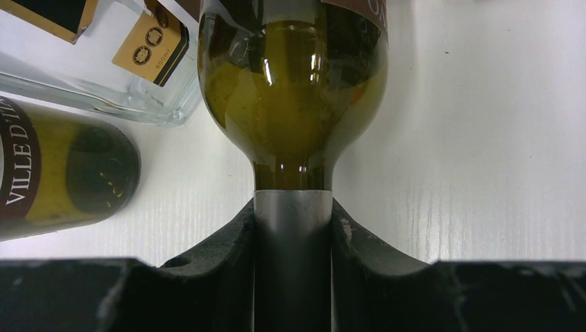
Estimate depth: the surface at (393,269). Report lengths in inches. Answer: 2.5 in.
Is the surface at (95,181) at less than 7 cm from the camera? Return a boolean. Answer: False
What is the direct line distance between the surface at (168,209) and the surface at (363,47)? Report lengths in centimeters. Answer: 16.9 cm.
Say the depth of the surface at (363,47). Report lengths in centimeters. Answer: 9.4 cm.
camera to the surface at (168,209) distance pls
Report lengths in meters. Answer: 0.205 m.
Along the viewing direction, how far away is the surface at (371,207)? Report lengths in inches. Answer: 7.0 in.
